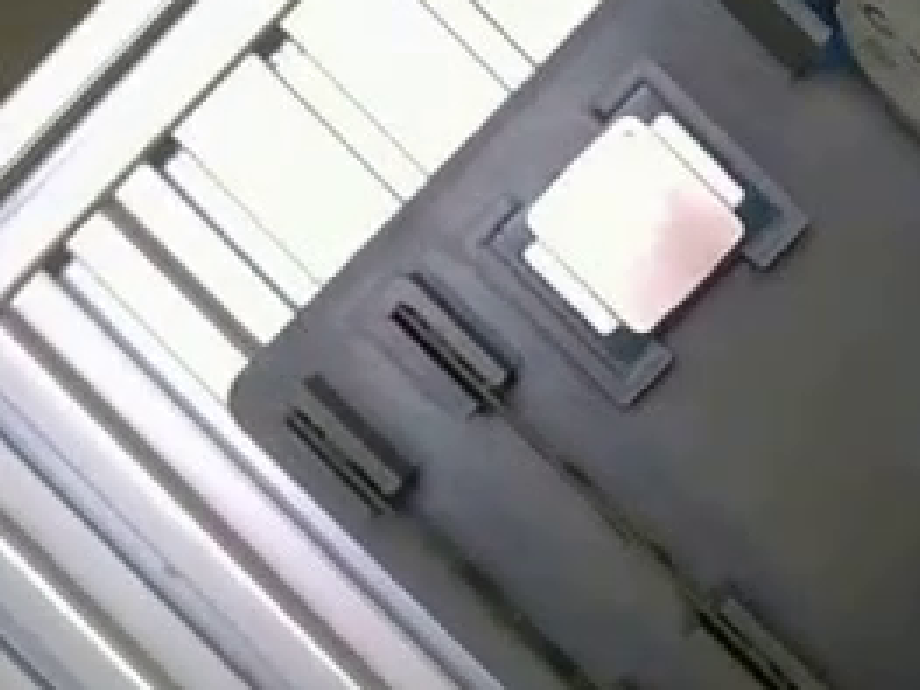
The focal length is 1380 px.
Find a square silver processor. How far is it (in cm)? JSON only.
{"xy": [634, 229], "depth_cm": 33.3}
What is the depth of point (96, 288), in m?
0.360
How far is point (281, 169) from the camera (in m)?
0.355
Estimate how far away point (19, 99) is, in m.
0.354
